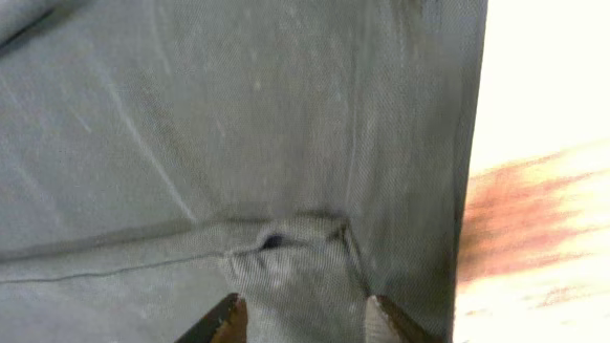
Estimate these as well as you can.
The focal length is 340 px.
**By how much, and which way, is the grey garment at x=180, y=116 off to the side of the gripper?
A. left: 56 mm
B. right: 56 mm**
A.

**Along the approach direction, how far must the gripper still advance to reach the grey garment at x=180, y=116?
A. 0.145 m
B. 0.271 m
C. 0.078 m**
C.

